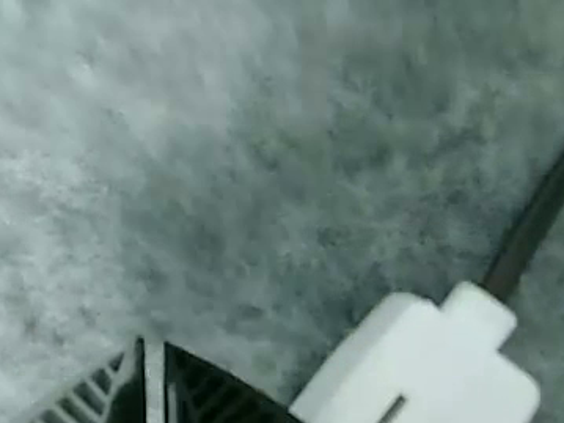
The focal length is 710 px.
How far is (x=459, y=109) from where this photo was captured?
12.9 cm

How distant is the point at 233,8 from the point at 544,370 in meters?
0.086

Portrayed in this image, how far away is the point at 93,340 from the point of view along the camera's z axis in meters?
0.128

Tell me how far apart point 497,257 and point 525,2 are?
4.4 centimetres

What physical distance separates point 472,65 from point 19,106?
8.0cm

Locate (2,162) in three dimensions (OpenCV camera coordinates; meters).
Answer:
(-0.050, -0.009, 0.124)

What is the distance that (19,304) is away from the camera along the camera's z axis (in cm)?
12.7

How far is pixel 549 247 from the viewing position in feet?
0.435

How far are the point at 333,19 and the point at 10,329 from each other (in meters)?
0.081

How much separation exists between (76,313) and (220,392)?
1.44 inches

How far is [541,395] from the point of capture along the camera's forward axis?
13.5cm

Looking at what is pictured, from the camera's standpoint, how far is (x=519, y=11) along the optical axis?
12.9 cm

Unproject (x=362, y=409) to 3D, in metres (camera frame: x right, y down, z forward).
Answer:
(0.013, 0.032, 0.116)

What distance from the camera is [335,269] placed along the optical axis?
0.130 meters

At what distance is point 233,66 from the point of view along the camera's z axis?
12.6 cm

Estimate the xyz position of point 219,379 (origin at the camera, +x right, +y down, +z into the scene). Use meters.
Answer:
(-0.010, 0.026, 0.109)

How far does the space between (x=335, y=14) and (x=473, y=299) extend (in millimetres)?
54

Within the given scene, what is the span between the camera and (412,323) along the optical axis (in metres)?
0.117
